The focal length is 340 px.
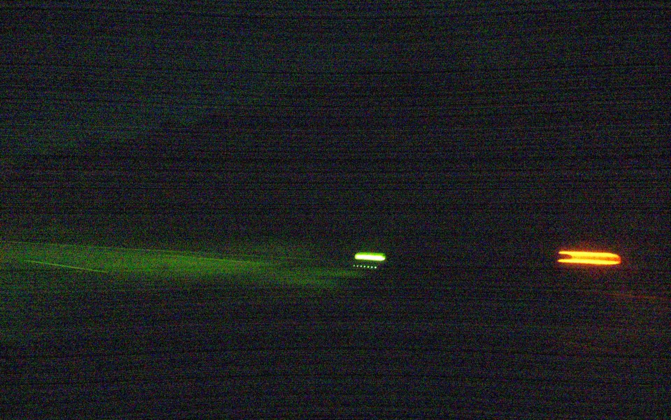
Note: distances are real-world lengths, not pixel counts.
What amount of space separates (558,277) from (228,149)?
2862 cm

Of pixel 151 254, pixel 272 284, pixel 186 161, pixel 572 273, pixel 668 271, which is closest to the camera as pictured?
pixel 572 273

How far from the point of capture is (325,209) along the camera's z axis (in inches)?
840

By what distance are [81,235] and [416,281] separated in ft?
99.1

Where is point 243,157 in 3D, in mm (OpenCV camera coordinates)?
(-7873, -4773, 29103)

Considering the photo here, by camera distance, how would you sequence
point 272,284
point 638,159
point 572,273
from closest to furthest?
point 572,273 → point 272,284 → point 638,159

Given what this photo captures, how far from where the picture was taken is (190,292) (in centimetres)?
733

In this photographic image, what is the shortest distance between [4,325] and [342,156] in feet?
72.7

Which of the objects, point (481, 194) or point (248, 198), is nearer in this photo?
point (481, 194)

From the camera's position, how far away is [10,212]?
48.3m

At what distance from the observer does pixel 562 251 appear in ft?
19.4

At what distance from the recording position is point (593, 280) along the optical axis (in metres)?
5.54

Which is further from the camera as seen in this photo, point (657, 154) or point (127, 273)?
point (657, 154)

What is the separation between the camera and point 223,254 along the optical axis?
15440mm

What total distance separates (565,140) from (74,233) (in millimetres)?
35817

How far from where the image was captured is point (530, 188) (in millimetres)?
17526

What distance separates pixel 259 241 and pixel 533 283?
13927mm

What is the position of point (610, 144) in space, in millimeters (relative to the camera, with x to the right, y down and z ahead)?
(14120, -3555, 17658)

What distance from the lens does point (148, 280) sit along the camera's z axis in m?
8.88

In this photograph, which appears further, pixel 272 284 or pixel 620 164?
pixel 620 164

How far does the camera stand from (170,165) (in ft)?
112

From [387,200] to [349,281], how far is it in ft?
42.6

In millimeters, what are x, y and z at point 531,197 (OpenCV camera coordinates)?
(9603, -886, 16885)
